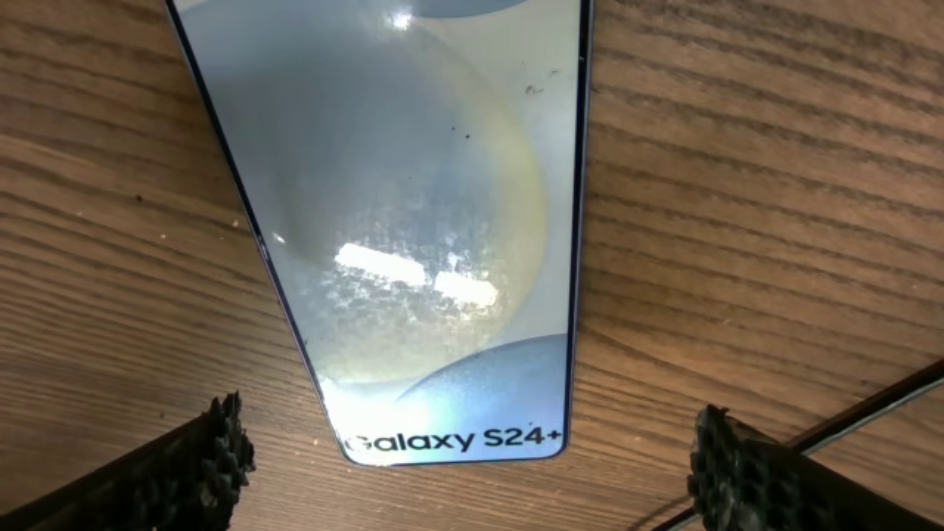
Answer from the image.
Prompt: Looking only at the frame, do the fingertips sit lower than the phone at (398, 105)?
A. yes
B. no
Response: A

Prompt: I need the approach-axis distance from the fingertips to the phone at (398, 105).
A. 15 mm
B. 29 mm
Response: B

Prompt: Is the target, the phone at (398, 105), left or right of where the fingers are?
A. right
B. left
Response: B

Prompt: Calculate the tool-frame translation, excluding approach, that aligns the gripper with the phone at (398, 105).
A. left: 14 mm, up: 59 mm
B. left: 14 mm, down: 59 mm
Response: A

